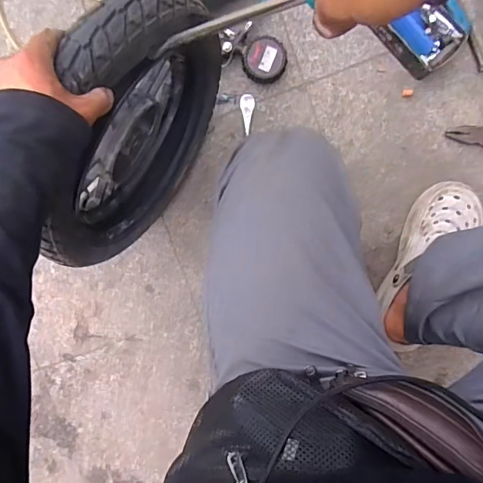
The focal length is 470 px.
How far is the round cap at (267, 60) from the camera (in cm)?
75.8
